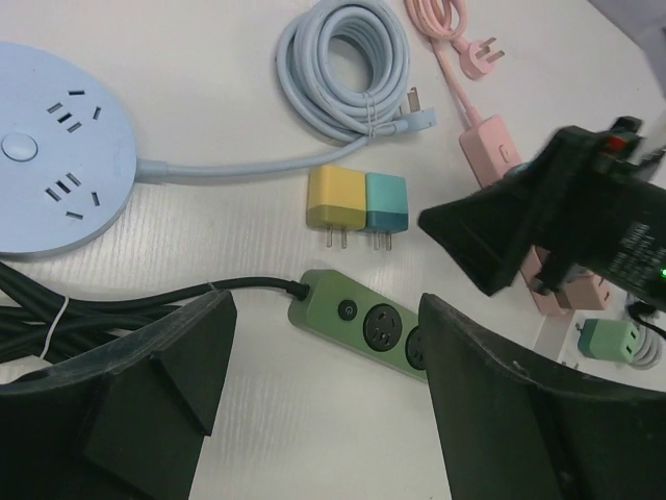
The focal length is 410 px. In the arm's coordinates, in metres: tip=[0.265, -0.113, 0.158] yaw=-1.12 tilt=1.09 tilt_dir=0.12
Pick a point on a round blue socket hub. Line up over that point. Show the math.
Round blue socket hub: pixel (68, 150)
Spot straight below the gripper: (216, 296)
Offset right in the image ≈ -0.090 m
Offset up in the image ≈ 0.077 m
Image right, in the arm's axes = (cos(yaw), sin(yaw)) = (cos(-1.12), sin(-1.12)) = (0.436, -0.900)
Image up, in the arm's axes = (-sin(yaw), cos(yaw)) = (0.900, 0.436)
Move = offset right · image right + offset up · image up = -0.090 · (0.436, -0.900) + 0.077 · (0.900, 0.436) = (0.030, 0.115) m
Goal = tip + move = (0.265, -0.113) + (0.030, 0.115) = (0.295, 0.002) m
Length of the move = √(0.030² + 0.115²) = 0.119 m
Already lined up (within 0.02 m)? 0.119 ≥ 0.02, so no
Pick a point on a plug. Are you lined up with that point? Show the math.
Plug: pixel (336, 188)
Spot straight below the gripper: (216, 296)
Offset right in the image ≈ 0.079 m
Offset up in the image ≈ 0.081 m
Image right, in the arm's axes = (cos(yaw), sin(yaw)) = (cos(-1.12), sin(-1.12)) = (0.436, -0.900)
Image up, in the arm's axes = (-sin(yaw), cos(yaw)) = (0.900, 0.436)
Move = offset right · image right + offset up · image up = 0.079 · (0.436, -0.900) + 0.081 · (0.900, 0.436) = (0.107, -0.036) m
Goal = tip + move = (0.265, -0.113) + (0.107, -0.036) = (0.372, -0.149) m
Length of the move = √(0.107² + (-0.036)²) = 0.113 m
Lined up (within 0.02 m)? 0.113 ≥ 0.02, so no
